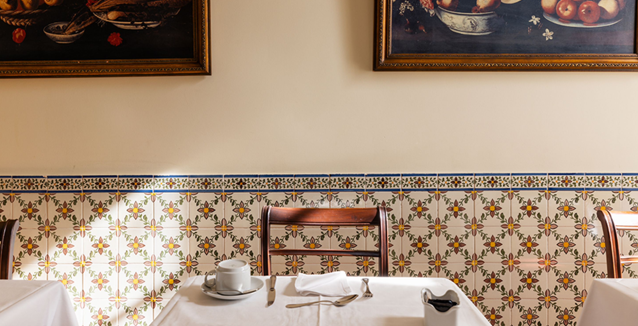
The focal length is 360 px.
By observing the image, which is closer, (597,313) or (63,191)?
(597,313)

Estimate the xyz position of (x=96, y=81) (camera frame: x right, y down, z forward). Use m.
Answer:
(-1.11, -0.41, 1.80)

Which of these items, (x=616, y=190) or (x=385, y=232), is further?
(x=616, y=190)

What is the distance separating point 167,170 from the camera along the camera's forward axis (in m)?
1.80

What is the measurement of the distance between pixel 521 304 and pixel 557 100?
1.02 metres

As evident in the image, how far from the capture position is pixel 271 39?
176 cm

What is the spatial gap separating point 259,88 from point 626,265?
202 centimetres

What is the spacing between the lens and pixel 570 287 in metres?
1.76

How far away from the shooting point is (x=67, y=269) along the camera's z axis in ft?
5.95

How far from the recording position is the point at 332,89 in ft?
5.80

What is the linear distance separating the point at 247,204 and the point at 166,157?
18.6 inches

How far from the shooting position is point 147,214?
1795 mm

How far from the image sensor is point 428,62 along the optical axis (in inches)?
67.6

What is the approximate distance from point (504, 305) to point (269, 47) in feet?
5.70

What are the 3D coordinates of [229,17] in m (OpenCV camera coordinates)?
(-0.44, -0.72, 1.76)

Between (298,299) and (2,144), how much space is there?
1858 mm

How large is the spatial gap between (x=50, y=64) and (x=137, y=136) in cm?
55

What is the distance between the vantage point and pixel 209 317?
2.62ft

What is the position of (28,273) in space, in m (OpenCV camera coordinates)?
(-1.47, 0.56, 1.82)

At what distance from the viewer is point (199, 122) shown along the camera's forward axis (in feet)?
5.87
